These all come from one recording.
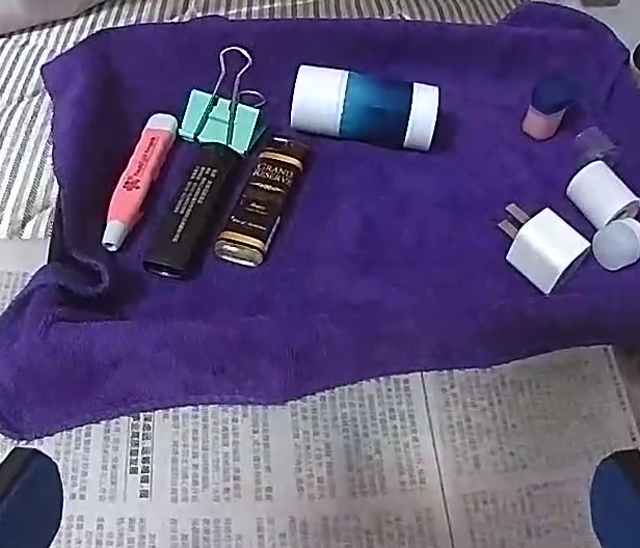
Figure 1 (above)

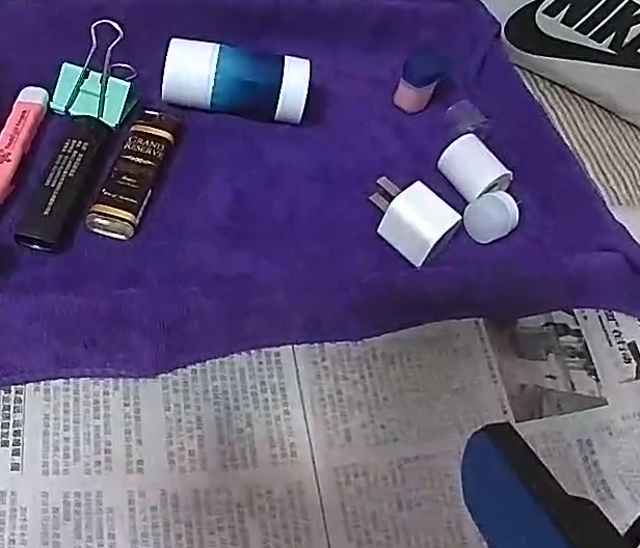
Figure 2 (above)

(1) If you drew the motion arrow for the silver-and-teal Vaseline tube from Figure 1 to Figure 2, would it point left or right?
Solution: Left
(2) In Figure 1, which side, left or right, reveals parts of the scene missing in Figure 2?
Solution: Left
